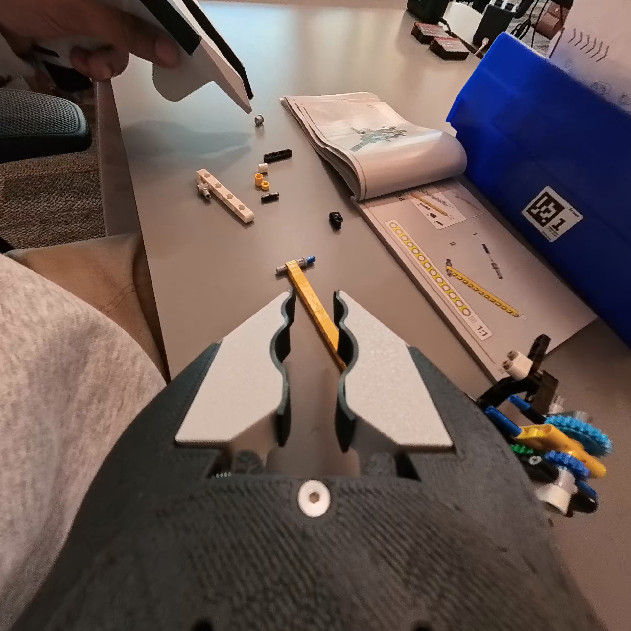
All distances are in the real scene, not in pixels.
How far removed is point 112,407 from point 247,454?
0.323ft

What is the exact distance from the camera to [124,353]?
0.429 ft

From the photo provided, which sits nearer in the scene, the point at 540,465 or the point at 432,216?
the point at 540,465

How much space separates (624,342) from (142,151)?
1.463 ft

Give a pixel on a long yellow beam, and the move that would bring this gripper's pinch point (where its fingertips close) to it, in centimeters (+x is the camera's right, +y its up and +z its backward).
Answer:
(309,297), offset (-0.5, -0.1, -3.6)

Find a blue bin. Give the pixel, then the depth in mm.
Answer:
(546, 136), 215 mm

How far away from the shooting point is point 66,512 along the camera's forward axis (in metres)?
0.101

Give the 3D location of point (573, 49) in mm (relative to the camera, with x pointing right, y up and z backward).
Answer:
(187, 193, -192)

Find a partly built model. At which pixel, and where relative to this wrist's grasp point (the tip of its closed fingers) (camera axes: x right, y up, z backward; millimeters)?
(553, 444), offset (105, -71, 36)

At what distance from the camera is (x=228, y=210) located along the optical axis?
0.225 metres

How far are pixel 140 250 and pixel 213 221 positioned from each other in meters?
0.085

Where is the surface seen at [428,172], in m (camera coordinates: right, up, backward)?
(0.109, 0.138, -0.256)

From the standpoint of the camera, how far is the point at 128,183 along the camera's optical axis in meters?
0.598

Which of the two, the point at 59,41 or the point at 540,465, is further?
the point at 59,41

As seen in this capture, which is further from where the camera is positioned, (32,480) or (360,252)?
(360,252)

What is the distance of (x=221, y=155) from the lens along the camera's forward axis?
255 mm

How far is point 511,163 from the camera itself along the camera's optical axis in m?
0.246

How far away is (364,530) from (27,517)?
0.102 m

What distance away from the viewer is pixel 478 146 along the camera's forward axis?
0.881ft

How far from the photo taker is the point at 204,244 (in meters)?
0.204

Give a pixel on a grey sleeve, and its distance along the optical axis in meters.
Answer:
(51, 375), 0.100 meters
